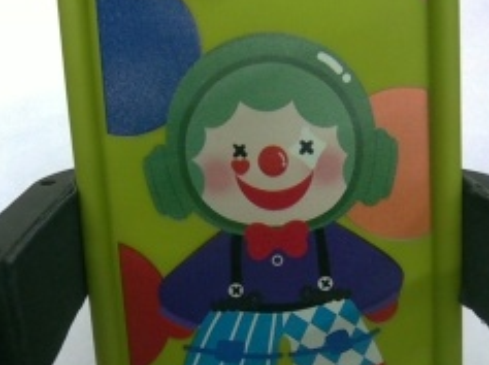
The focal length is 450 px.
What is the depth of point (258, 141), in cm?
7.9
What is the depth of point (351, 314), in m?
0.084
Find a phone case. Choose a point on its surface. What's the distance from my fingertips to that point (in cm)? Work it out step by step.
Where the fingertips would meet: at (269, 190), depth ≈ 11.4 cm
Phone case: at (258, 25), depth ≈ 7.7 cm
Ahead = object depth - fingertip depth = 7.7 - 11.4 = -3.7 cm
Right of the fingertips ≈ -0.5 cm
Down from the fingertips ≈ -3.1 cm
Total distance = √(ahead² + right² + down²) = √((-3.7)² + (-0.5)² + (-3.1)²) = 4.9 cm
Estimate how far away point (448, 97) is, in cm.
7.9
